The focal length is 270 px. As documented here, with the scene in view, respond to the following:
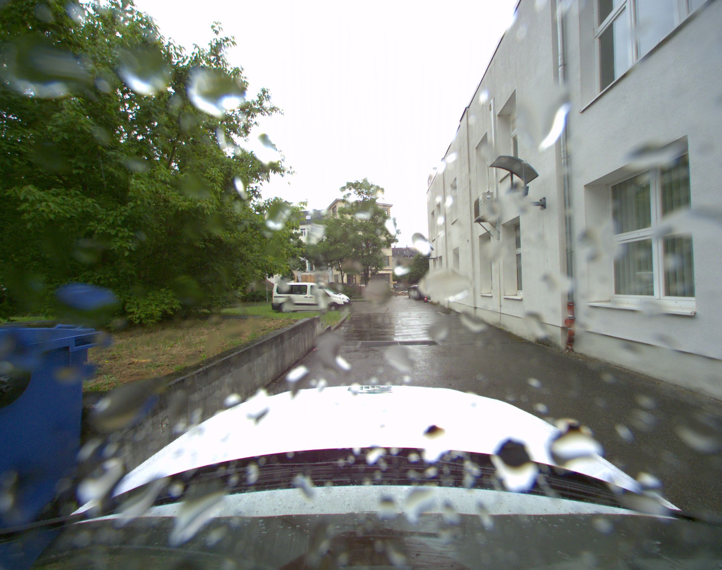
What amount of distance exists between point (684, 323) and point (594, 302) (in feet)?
5.49

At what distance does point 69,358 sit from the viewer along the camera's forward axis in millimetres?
1761

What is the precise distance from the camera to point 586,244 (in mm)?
5302

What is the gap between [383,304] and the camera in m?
20.9

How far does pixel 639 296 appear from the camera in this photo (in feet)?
15.2

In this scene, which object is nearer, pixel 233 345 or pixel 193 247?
pixel 233 345

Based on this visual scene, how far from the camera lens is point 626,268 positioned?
204 inches

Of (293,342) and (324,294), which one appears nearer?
(293,342)

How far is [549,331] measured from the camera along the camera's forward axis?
20.6ft

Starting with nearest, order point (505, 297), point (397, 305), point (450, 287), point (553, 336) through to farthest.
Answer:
1. point (553, 336)
2. point (505, 297)
3. point (450, 287)
4. point (397, 305)

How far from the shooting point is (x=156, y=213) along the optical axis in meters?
5.19

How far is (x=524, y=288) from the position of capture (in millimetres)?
7288

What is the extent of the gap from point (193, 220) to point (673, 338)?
849 centimetres

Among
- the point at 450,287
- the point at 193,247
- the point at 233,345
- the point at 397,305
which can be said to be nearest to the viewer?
the point at 233,345

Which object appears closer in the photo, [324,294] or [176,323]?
[176,323]

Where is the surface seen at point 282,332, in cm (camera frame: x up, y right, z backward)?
(-88, -154, -498)

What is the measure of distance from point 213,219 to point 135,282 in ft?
6.70

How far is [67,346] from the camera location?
5.69 ft

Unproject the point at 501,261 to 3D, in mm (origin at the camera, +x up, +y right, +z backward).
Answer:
(684, 4344, -8672)

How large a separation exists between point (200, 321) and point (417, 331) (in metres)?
6.32

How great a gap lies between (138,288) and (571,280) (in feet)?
29.3

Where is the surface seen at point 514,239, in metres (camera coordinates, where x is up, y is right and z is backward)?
(1.37, 4.70, -8.58)

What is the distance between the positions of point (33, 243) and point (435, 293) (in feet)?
61.1
